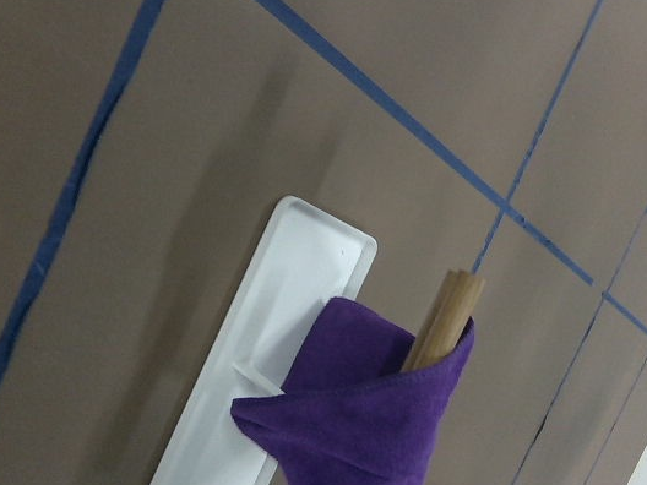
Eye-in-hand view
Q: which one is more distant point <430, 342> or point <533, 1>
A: point <533, 1>
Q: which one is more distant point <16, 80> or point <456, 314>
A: point <456, 314>
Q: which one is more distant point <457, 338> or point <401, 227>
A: point <401, 227>
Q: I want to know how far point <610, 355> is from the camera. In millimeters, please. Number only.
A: 1000
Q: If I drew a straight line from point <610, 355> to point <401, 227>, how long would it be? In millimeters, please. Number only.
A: 711
